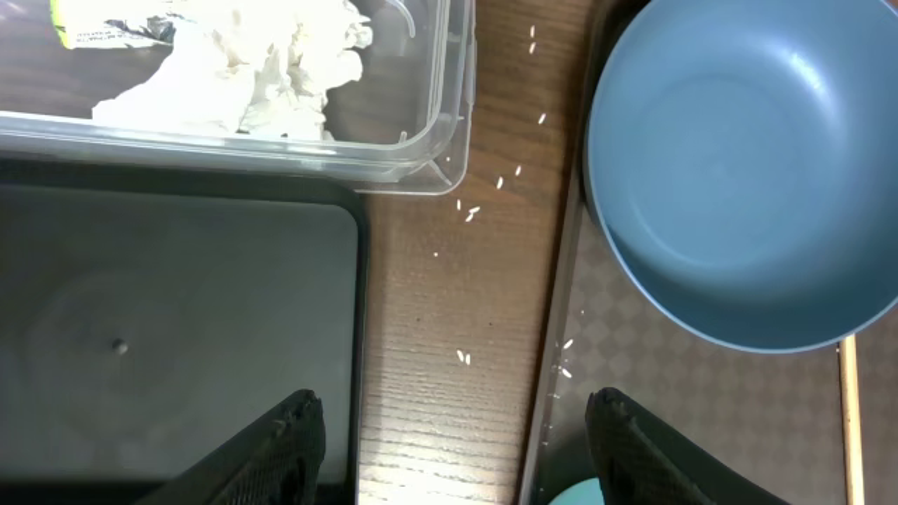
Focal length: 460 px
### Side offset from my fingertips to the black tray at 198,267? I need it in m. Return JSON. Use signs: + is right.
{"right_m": -0.137}

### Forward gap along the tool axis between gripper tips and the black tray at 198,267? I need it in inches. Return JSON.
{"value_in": 5.8}

